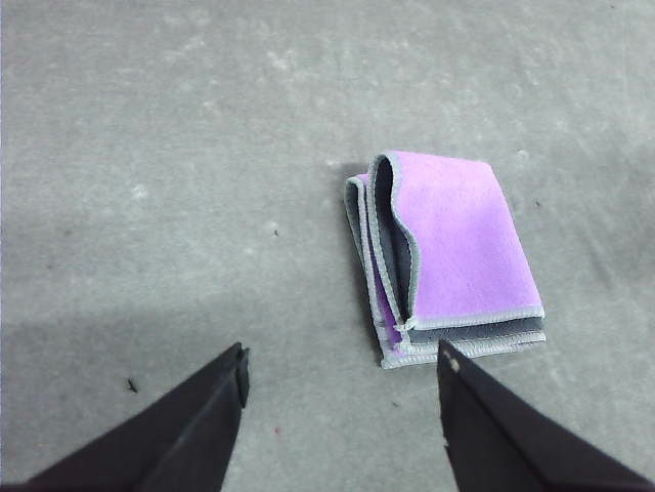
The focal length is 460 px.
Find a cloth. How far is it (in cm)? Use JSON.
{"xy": [445, 257], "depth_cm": 28.2}
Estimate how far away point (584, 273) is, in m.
0.36
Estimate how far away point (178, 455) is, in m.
0.08
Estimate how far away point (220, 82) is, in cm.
32.4
